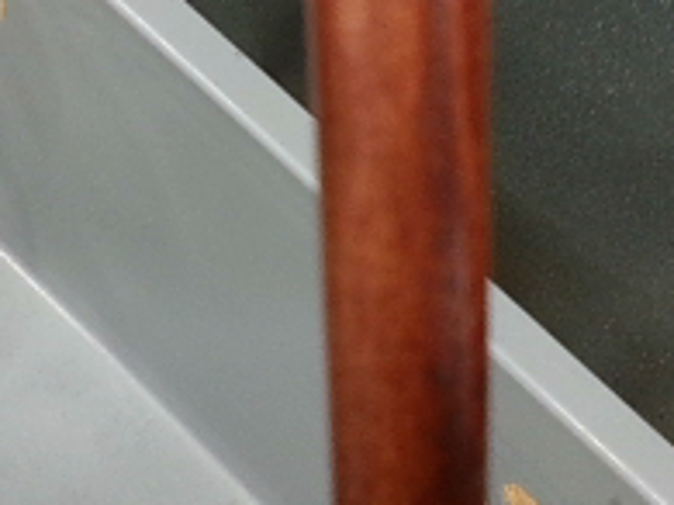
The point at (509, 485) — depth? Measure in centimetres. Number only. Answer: 25.1
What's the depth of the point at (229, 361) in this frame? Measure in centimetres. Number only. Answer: 28.9
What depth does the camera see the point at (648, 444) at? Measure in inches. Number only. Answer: 9.1
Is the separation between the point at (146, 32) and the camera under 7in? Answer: nope
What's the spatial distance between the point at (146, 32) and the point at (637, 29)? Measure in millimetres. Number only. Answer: 170
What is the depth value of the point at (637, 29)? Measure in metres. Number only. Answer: 0.335
